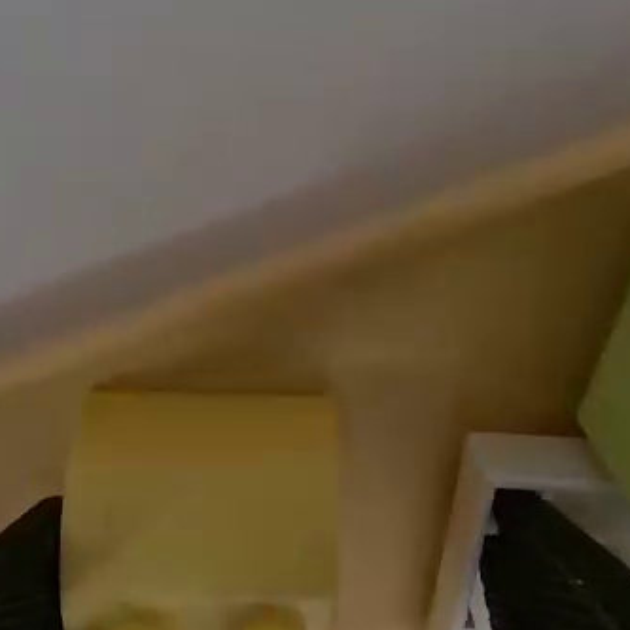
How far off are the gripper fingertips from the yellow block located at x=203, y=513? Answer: 25 mm
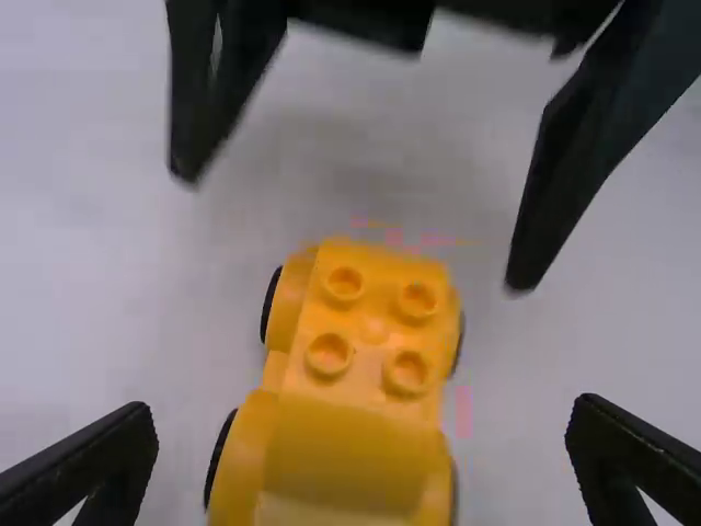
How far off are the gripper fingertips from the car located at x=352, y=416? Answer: 10 mm
